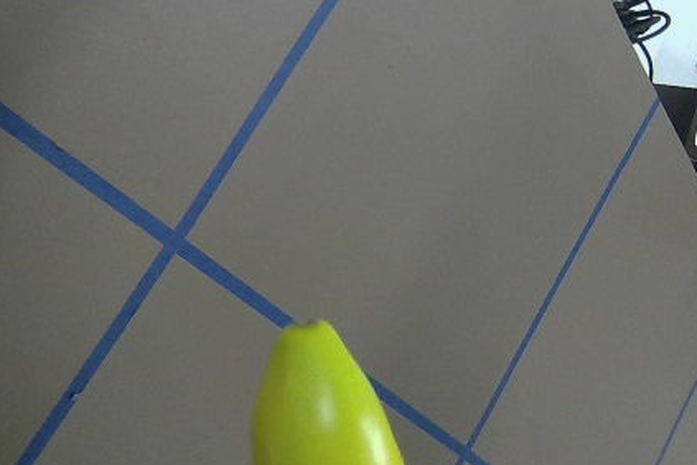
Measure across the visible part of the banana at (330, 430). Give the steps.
Actual span ≈ 3.2 cm
Endpoints: (253, 434), (389, 428)
Apparent span = sqrt((389 - 253)^2 + (434 - 428)^2) = 136 px
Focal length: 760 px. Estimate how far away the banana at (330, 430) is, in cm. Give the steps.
Distance from the camera = focal length * actual span / apparent span = 760 * 3.2 / 136 = 17.9 cm
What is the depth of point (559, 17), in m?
0.641
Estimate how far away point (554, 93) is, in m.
0.657
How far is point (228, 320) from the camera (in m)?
0.490
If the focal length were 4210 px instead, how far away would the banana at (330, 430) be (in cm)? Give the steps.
Distance from the camera = focal length * actual span / apparent span = 4210 * 3.2 / 136 = 99.1 cm
